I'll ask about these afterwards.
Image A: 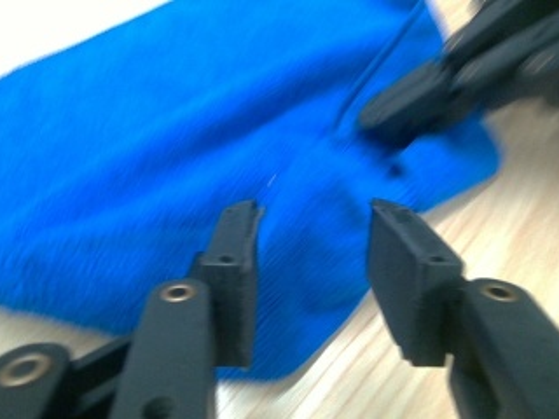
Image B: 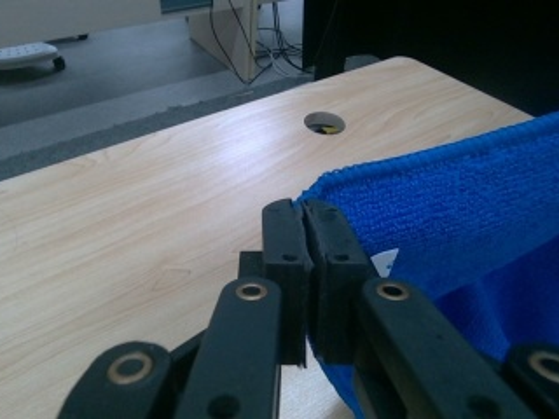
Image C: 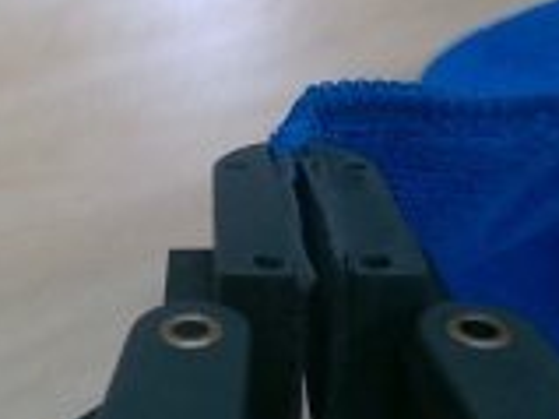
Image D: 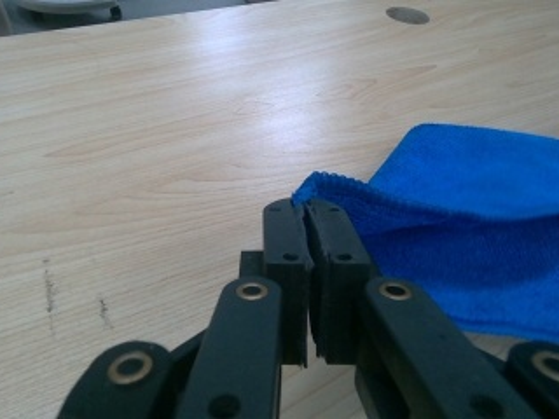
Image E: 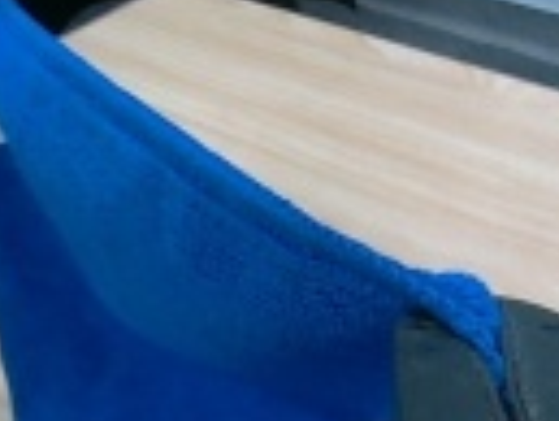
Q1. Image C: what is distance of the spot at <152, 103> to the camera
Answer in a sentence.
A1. The range from the camera to the spot at <152, 103> is 26.6 centimeters.

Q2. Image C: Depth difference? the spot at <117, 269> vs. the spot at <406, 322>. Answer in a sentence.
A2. The spot at <117, 269> is farther from the camera than the spot at <406, 322> by 14.1 centimeters.

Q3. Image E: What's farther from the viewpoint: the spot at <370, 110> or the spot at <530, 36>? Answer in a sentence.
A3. Between the spot at <370, 110> and the spot at <530, 36>, the greater distance from the camera belongs to the spot at <530, 36>.

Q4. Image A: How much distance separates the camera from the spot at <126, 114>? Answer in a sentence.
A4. The spot at <126, 114> is at a depth of 18.6 centimeters.

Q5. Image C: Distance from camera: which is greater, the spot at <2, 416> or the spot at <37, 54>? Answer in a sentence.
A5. Ranking the spot at <2, 416> and the spot at <37, 54> by depth, the farther comes out as the spot at <37, 54>.

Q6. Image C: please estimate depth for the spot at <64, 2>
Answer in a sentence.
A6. The distance from the camera to the spot at <64, 2> is 29.8 centimeters.

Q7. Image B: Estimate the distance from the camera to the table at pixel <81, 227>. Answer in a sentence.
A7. Along the camera's viewing axis, the table at pixel <81, 227> is 31.3 centimeters out.

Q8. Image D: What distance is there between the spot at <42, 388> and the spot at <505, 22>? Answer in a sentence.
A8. The real-world distance between the spot at <42, 388> and the spot at <505, 22> is approximately 54.5 centimeters.

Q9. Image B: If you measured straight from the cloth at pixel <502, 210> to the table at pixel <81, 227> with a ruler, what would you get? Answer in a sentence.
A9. The real-world distance between the cloth at pixel <502, 210> and the table at pixel <81, 227> is approximately 30.2 centimeters.

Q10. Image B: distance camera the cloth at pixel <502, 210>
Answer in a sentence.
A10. The cloth at pixel <502, 210> lies at roughly 15.3 centimeters from the camera.

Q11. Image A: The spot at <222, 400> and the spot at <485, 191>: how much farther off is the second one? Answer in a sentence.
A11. The additional distance from the camera to the spot at <485, 191>, beyond the spot at <222, 400>, is 5.2 centimeters.

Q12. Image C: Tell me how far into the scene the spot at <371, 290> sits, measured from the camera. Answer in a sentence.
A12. From where the picture was taken, the spot at <371, 290> is about 7.9 centimeters away.

